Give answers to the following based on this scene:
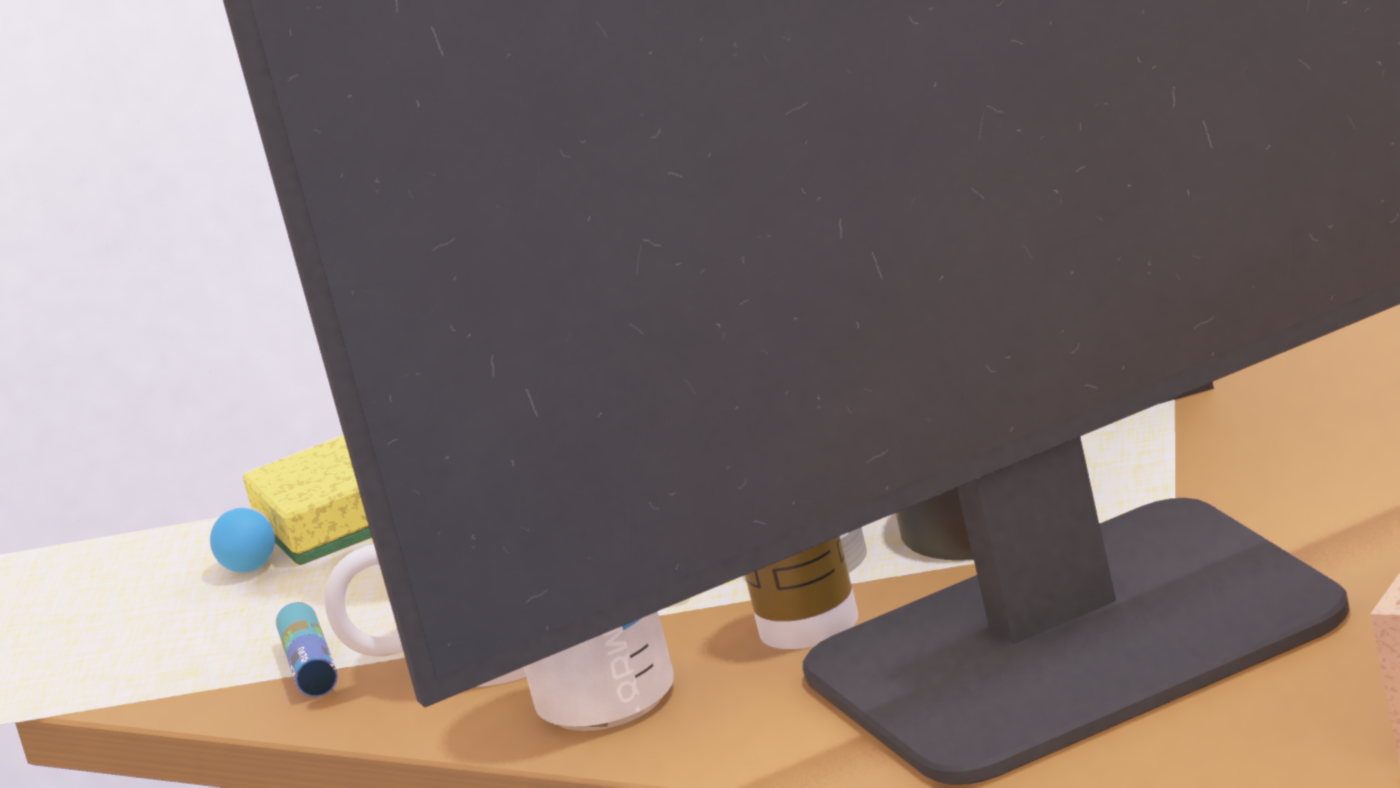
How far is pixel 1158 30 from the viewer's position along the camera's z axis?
2.41 meters

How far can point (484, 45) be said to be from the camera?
89.63 inches

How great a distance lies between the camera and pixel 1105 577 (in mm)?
2498

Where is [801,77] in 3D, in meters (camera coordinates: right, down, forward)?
(0.044, -0.138, 2.344)

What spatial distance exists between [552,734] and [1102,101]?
0.40 metres

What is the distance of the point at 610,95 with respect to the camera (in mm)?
2308

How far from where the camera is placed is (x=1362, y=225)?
8.164 ft

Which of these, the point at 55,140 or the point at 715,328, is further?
the point at 55,140

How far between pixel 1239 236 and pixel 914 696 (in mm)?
257

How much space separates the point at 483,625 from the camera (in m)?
2.36

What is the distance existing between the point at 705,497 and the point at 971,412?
0.13m

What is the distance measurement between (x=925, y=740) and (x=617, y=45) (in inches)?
13.94

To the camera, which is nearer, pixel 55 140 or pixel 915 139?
pixel 915 139

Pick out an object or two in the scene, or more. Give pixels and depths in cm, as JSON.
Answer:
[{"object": "battery", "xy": [306, 649], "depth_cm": 262.5}]

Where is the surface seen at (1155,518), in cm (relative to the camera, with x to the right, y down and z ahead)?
(21.7, 5.9, 257.2)

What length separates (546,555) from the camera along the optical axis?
7.743ft

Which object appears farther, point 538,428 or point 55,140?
point 55,140

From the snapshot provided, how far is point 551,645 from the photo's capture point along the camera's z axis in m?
2.38
